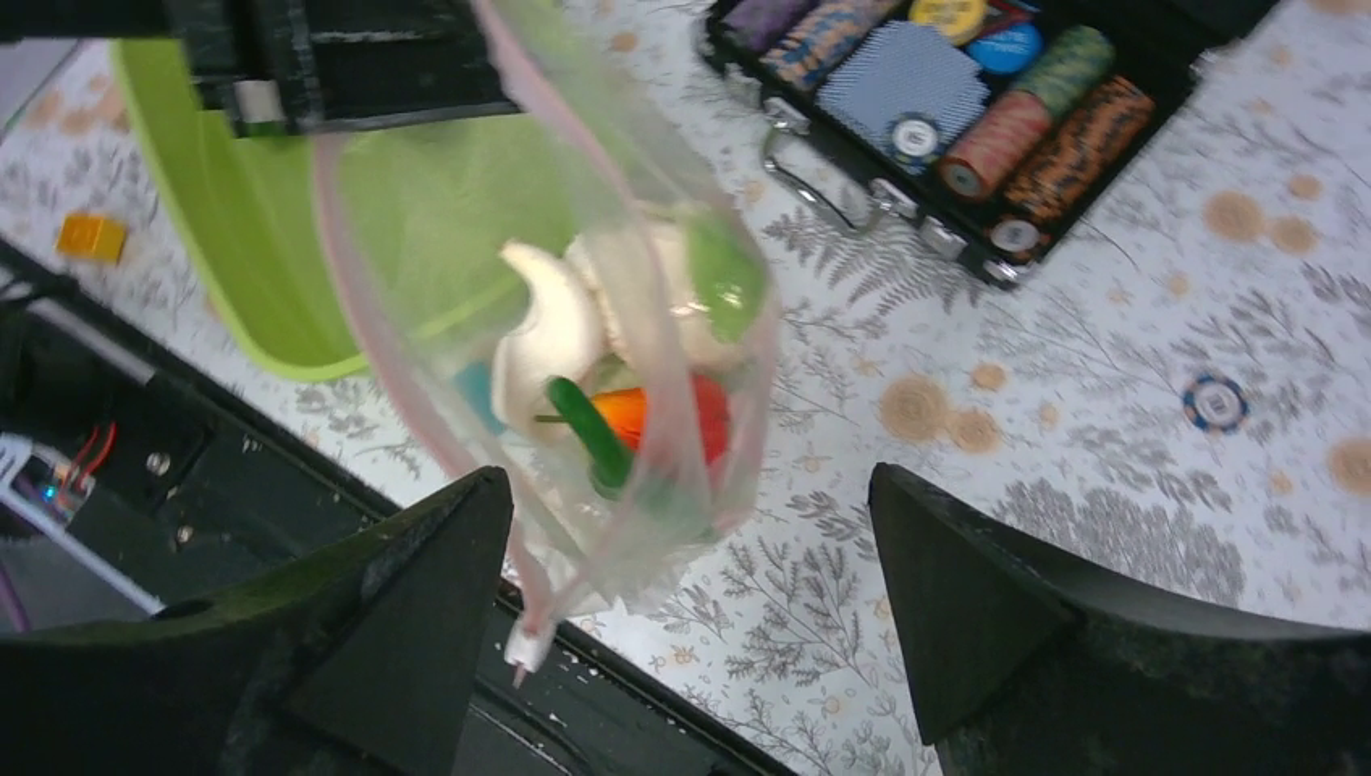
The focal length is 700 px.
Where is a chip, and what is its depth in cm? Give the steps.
Pixel: (1211, 400)
Endpoints: (1192, 381), (1238, 427)
Apparent size = √((1238 − 1192)² + (427 − 381)²) = 65 px
Real size ≈ 4.0 cm
Distance = focal length × real size / apparent size = 700 × 4.0 / 65 = 43.1 cm
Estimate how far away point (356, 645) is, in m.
0.083
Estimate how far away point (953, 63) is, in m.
0.492
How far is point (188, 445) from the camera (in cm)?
48.7
